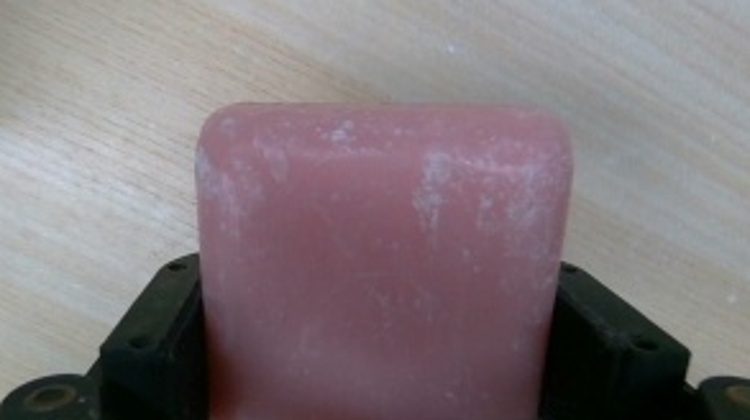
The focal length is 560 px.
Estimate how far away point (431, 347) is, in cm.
7.6
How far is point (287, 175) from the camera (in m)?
0.071
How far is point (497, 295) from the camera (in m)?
0.074
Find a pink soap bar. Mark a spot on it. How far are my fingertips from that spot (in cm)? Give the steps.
Where the fingertips would meet: at (363, 290), depth: about 11.2 cm
Pink soap bar: at (382, 211), depth: about 7.1 cm
Ahead = object depth - fingertip depth = 7.1 - 11.2 = -4.1 cm
Right of the fingertips: about -0.1 cm
Down from the fingertips: about -1.3 cm
Straight-line distance = sqrt(ahead^2 + right^2 + down^2) = sqrt((-4.1)^2 + (-0.1)^2 + (-1.3)^2) = 4.3 cm
